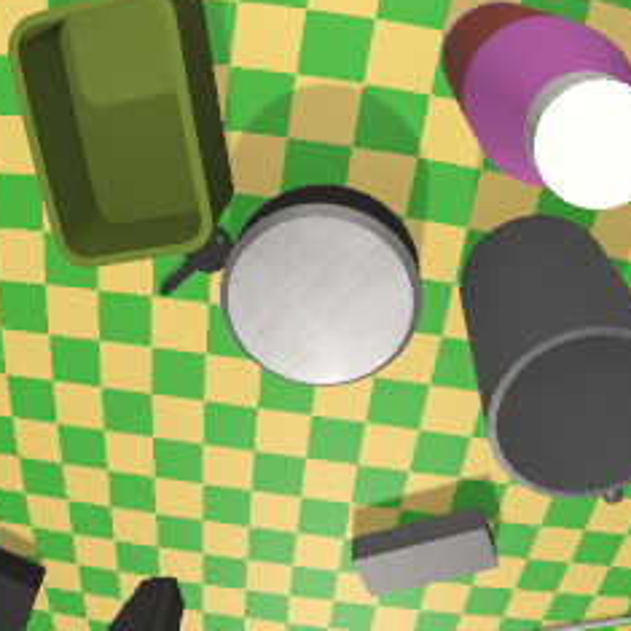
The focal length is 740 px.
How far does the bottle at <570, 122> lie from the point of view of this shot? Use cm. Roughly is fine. I'd say 15 cm.
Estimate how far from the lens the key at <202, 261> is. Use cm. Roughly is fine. Estimated at 34 cm.
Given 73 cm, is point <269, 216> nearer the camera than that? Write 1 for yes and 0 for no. 1
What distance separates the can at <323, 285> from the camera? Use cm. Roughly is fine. Maybe 30 cm.
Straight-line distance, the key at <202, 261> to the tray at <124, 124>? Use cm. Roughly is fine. About 7 cm, straight-line.
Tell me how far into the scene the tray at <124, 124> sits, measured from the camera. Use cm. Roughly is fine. That's 31 cm.
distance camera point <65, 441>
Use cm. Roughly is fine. Approximately 39 cm.
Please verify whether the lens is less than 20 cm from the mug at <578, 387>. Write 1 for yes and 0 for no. 0
